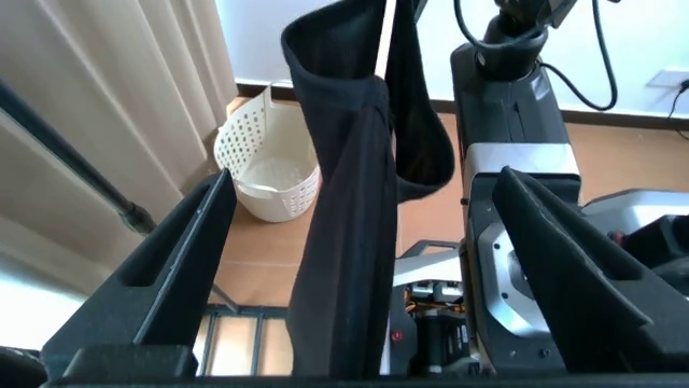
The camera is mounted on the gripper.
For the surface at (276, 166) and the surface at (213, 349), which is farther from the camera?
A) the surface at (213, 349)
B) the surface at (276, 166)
B)
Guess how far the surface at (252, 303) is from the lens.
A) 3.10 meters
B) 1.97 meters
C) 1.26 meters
C)
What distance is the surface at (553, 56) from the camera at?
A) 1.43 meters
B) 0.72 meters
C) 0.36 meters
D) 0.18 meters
A)
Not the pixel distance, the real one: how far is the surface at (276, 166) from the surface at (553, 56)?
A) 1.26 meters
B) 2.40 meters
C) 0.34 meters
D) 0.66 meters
A)
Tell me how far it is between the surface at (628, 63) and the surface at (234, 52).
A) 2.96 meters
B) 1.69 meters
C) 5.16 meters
B)
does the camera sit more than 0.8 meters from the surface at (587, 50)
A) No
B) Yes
B)
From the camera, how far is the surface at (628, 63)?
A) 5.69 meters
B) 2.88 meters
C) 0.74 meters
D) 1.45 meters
D)
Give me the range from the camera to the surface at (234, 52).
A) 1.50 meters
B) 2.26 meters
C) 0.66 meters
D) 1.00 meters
A)
